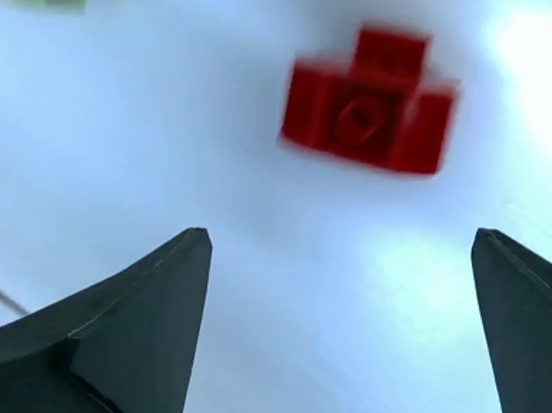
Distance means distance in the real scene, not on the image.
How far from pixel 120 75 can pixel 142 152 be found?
0.137 feet

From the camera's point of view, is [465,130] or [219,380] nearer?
[465,130]

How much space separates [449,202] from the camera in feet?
0.87

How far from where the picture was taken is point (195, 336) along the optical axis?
140 millimetres

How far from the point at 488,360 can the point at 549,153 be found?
0.367 ft

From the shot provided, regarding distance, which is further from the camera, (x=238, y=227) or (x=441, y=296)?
(x=238, y=227)

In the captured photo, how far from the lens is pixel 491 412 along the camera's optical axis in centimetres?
29.2

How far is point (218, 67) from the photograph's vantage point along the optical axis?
283mm

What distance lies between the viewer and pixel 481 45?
24.1 centimetres

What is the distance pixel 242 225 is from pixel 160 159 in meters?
0.06

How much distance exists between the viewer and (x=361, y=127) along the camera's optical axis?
0.630 ft

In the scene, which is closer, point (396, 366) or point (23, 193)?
point (396, 366)

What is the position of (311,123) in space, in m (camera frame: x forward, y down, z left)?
(0.199, -0.029, -0.013)

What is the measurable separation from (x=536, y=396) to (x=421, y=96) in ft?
0.36

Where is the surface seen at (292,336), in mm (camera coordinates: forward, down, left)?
(314, 70, -10)

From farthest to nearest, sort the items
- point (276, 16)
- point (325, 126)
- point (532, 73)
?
point (276, 16) → point (532, 73) → point (325, 126)

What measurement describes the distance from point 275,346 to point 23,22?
0.22 m

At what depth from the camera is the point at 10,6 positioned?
0.31 metres

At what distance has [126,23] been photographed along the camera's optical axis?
0.954 feet

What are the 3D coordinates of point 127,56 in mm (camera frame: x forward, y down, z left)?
(296, -78, 76)

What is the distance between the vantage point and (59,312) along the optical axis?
98mm

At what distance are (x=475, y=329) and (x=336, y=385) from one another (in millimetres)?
83

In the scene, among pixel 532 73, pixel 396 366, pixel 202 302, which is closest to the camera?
pixel 202 302
